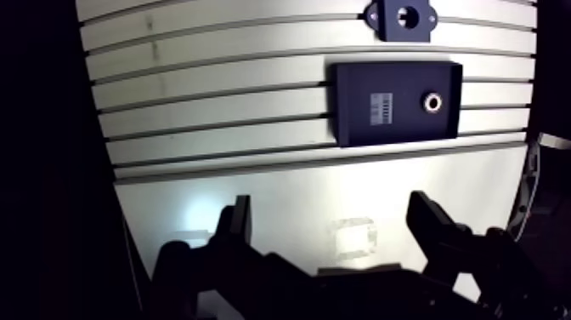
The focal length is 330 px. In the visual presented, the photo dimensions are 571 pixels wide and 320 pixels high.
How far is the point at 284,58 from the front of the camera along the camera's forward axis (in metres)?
0.456

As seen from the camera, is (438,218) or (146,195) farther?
(146,195)

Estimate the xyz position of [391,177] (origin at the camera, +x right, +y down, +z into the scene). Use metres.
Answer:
(0.202, 0.024, 0.534)

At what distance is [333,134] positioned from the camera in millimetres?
507

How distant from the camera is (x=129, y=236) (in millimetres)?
583

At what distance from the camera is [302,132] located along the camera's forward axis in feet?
1.658

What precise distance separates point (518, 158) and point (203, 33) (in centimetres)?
62.5

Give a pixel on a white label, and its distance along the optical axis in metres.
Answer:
[382, 109], 0.485 metres

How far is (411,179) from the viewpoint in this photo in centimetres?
53.7

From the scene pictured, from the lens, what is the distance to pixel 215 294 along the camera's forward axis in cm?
64.1

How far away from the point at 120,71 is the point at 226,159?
22.3cm

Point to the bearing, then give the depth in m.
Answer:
(432, 103), 0.479 m

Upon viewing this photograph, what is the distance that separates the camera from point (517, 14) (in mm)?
413

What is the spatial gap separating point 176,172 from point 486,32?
0.581 meters

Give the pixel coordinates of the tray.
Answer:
(356,84)

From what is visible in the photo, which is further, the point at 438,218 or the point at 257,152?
the point at 257,152

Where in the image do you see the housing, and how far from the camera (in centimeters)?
(406, 17), 42.9 centimeters

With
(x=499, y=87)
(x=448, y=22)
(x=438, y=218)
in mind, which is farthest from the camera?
(x=499, y=87)

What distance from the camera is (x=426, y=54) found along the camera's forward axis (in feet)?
1.488

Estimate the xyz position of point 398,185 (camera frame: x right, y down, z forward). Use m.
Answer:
(0.220, 0.038, 0.541)

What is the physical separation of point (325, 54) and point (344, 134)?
0.120 metres
